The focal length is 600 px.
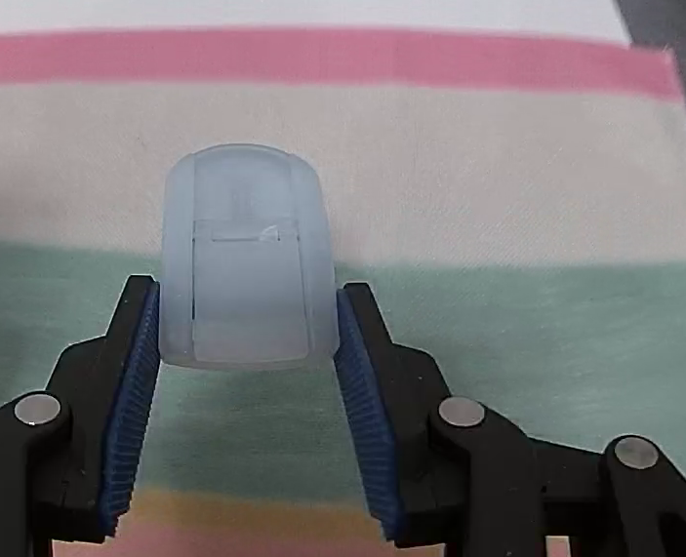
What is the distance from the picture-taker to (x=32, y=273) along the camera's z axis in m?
0.21

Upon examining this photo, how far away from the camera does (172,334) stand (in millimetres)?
117

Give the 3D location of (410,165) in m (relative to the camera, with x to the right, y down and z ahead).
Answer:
(0.027, -0.044, 0.234)

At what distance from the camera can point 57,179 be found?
0.23 metres

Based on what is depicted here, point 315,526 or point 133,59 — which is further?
point 133,59

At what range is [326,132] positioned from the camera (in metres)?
0.24

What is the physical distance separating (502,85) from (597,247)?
3.26 inches

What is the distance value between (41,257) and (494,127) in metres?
0.19

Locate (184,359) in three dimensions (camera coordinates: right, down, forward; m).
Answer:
(-0.031, 0.017, 0.117)

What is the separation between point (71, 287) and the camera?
0.691 feet

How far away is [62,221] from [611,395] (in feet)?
0.72

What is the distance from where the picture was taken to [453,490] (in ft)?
0.24

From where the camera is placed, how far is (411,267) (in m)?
0.22

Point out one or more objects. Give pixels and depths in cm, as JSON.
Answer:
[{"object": "pale blue translucent case", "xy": [243, 256], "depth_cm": 12.3}]

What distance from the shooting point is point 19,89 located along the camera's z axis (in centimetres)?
24.1

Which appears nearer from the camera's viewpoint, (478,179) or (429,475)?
(429,475)

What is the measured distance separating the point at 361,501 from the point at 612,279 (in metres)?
0.12

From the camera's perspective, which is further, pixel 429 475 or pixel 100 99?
pixel 100 99
